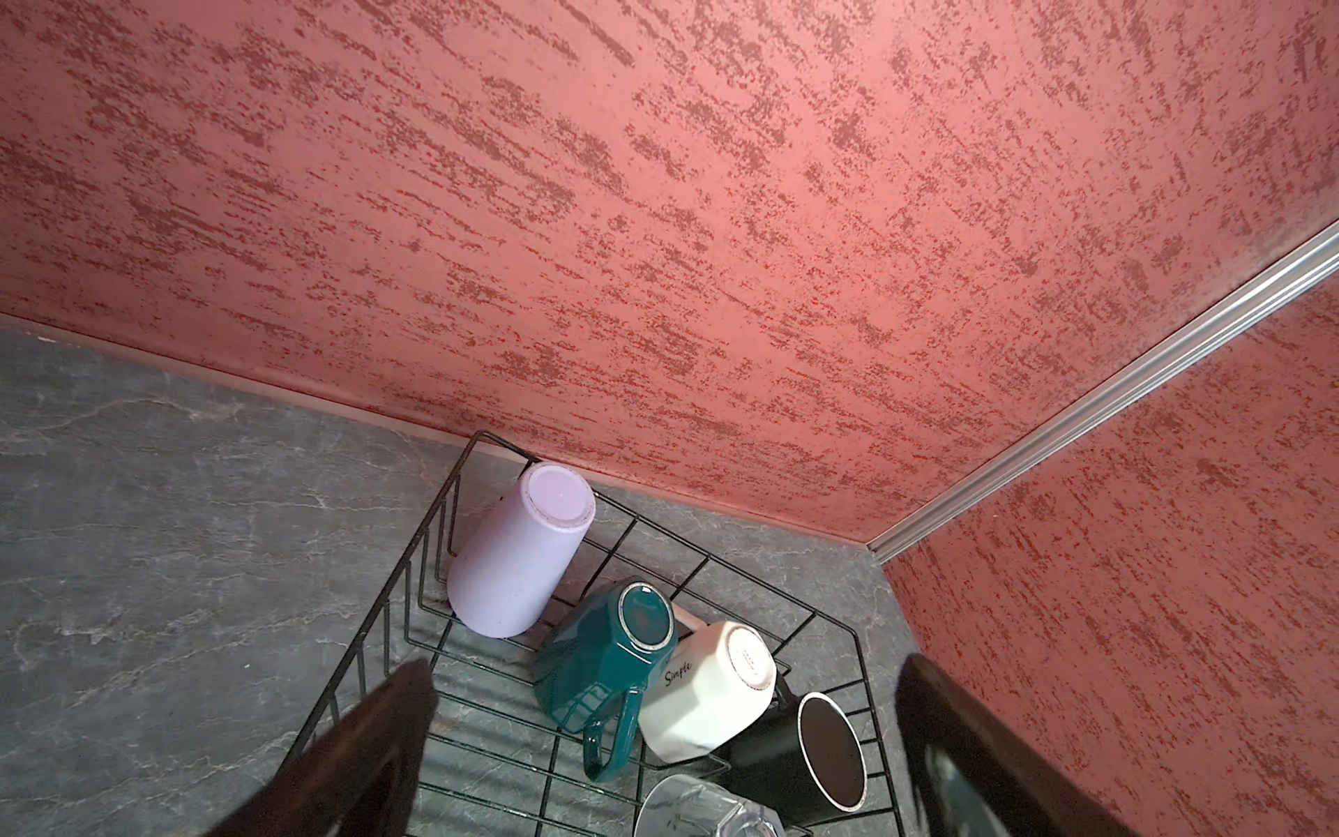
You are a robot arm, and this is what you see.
**so where's the black ceramic mug relative to the camera? x, y, z please, in centimetres, axes x right, y down, z forward.**
[10.5, 25.3, 36.9]

**Hey, could you tell me where the lavender tumbler sits relative to the gripper camera? Give me x, y, z in centimetres, with the axes defined as x right, y down, z forward.**
[-11.3, 10.4, 34.5]

**Give the 3D coordinates of the teal cup relative to the camera origin, in centimetres, with the axis convention x right, y down, z forward.**
[-4.0, 15.2, 32.7]

